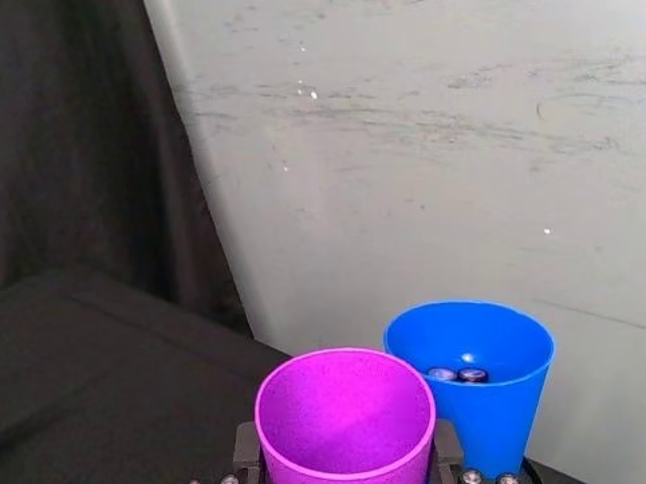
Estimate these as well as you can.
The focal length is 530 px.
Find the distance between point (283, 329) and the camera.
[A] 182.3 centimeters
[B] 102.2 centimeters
[B] 102.2 centimeters
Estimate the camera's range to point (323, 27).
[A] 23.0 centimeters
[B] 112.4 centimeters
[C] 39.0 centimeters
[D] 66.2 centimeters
[D] 66.2 centimeters
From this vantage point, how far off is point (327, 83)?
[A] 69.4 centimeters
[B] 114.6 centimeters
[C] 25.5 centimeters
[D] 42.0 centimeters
[A] 69.4 centimeters
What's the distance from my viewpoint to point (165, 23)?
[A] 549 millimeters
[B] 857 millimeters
[B] 857 millimeters
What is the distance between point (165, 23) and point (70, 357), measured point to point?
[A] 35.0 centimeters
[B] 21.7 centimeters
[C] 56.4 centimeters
[C] 56.4 centimeters
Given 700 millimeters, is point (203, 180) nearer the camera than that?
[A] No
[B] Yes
[A] No
